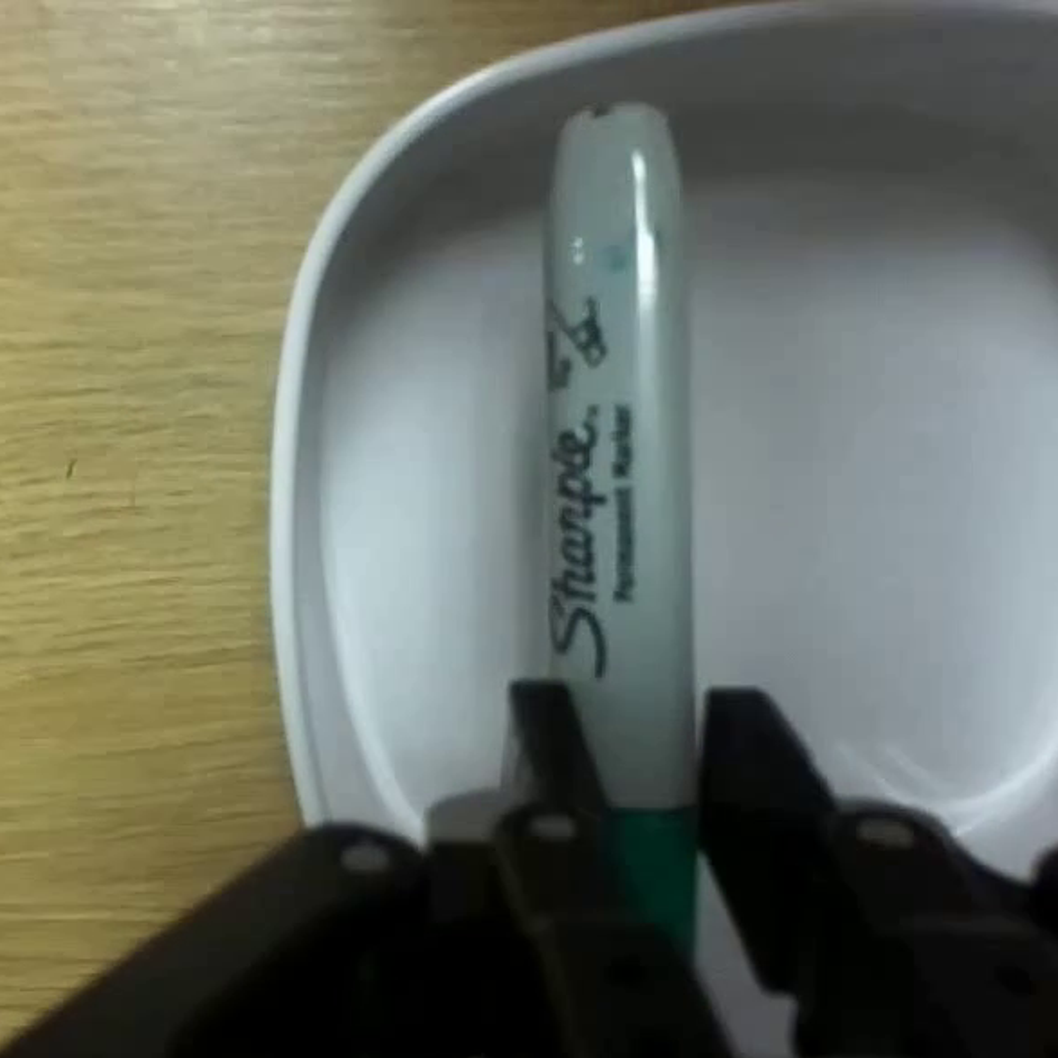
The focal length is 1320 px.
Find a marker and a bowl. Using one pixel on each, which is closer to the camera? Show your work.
Marker: pixel (619, 213), depth: about 16.4 cm
Bowl: pixel (1051, 240), depth: about 25.4 cm
Depths: 16.4 < 25.4
Closer: marker
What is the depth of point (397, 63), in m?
0.24
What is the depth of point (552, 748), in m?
0.15
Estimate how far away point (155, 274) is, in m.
0.25
